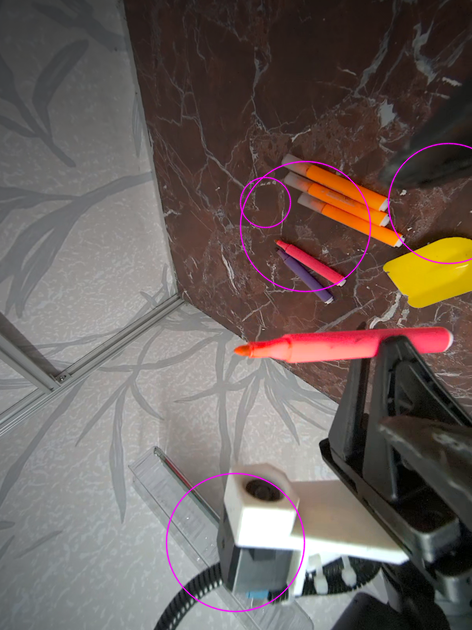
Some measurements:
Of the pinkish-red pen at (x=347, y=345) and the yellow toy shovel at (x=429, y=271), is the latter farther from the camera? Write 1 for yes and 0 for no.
1
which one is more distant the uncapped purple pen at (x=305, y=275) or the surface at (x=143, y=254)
The surface at (x=143, y=254).
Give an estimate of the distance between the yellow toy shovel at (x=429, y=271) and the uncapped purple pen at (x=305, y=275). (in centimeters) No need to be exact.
16 cm.
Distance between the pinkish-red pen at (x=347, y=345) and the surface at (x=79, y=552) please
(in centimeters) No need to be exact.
65 cm.
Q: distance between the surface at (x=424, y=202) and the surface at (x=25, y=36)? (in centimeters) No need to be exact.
50 cm.
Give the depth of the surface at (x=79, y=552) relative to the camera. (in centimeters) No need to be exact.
51 cm.
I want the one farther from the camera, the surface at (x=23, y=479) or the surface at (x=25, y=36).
The surface at (x=23, y=479).
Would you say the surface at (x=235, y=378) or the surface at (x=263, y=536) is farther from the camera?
The surface at (x=235, y=378).
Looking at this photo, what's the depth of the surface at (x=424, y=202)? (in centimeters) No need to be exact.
28 cm.
